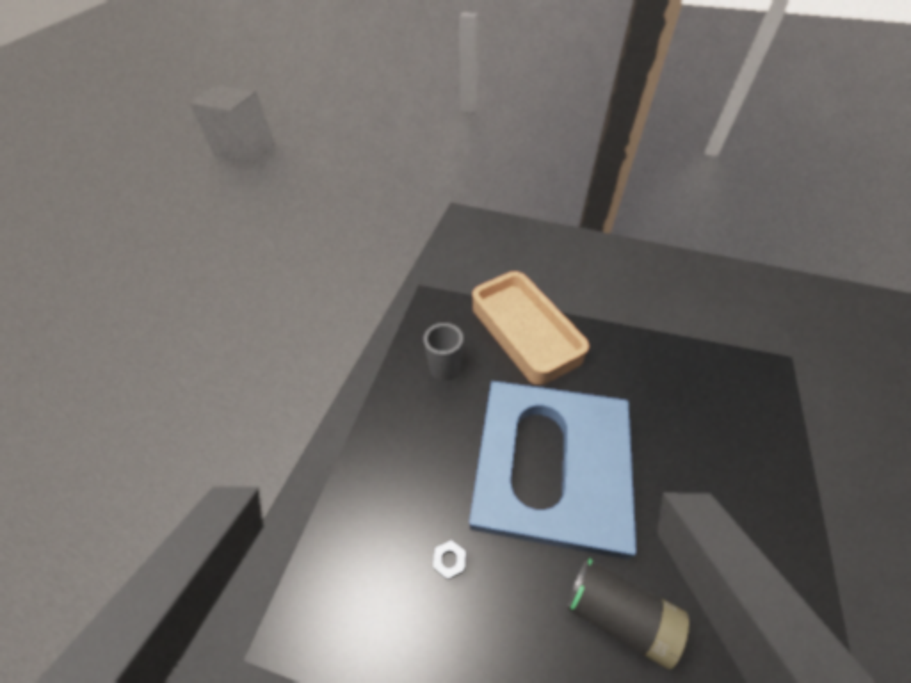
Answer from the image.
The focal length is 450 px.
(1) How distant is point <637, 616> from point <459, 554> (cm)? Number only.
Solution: 11.2
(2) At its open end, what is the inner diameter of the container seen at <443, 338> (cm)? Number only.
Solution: 2.7
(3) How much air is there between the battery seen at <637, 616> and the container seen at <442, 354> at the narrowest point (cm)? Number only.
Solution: 17.3
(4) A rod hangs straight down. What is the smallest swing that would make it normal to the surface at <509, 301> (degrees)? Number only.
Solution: 0
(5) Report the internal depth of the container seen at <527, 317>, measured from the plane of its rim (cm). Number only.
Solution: 1.6
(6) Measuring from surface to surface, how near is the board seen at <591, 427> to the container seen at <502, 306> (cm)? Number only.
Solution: 1.4
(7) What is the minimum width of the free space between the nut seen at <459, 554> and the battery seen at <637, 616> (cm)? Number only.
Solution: 6.9
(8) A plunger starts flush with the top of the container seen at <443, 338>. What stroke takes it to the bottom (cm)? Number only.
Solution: 3.8
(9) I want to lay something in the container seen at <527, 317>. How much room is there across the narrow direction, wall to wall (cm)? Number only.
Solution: 4.8
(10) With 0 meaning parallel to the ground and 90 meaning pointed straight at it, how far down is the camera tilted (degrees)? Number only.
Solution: 53
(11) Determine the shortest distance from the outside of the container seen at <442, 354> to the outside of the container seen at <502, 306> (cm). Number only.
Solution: 4.2
